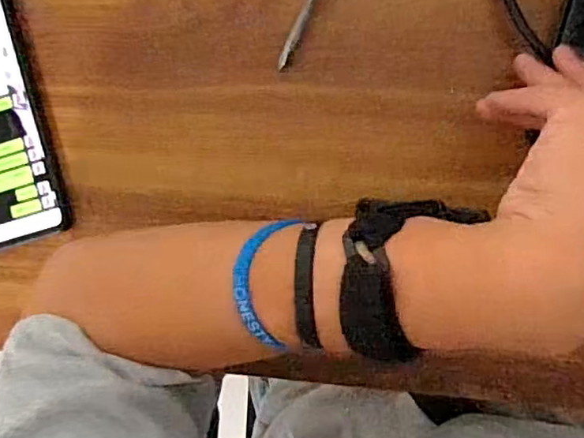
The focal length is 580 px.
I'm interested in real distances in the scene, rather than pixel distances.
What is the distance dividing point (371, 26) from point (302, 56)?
0.150 ft

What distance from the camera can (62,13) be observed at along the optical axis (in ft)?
1.218

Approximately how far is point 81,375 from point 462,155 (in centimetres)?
24.4

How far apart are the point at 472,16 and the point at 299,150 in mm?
133

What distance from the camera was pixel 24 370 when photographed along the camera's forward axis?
0.910ft

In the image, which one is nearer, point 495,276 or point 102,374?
point 495,276

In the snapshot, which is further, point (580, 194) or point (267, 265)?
point (267, 265)

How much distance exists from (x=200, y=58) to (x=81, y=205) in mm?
121

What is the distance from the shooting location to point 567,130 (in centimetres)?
22.3

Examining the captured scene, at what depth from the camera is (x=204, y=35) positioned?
1.203ft

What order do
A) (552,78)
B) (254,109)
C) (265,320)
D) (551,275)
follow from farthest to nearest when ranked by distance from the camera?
(254,109)
(552,78)
(265,320)
(551,275)

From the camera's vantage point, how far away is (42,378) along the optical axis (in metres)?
0.270

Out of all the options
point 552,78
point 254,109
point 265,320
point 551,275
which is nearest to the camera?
point 551,275

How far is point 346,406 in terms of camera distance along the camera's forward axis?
18.95 inches

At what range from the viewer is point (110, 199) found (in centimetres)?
37.1

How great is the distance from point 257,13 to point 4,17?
16.0cm

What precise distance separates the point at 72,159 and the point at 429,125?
8.96 inches

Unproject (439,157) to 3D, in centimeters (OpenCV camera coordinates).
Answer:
(9.2, -3.9, 35.5)

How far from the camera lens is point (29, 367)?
277 millimetres

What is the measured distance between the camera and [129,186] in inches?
14.58

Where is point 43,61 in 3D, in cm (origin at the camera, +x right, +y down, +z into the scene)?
(-16.0, -10.2, 37.3)

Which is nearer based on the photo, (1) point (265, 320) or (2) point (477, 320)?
(2) point (477, 320)

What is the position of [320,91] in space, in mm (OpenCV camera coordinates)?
(18, -81, 358)
